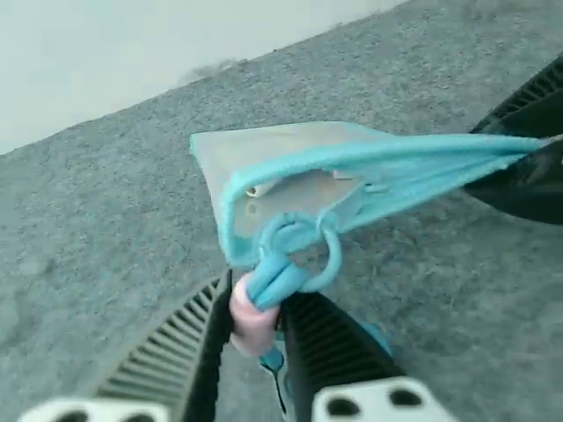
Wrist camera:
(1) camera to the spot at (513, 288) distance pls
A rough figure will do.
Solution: It's about 20 centimeters away.
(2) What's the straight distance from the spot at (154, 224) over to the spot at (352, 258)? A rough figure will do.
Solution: Straight line: 15 centimeters.
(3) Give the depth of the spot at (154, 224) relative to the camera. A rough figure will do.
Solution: 30 centimeters.
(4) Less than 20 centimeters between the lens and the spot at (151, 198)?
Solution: no
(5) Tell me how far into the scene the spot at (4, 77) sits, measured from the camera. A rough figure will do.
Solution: Maybe 38 centimeters.
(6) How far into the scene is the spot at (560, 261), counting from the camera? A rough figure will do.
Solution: Depth: 21 centimeters.
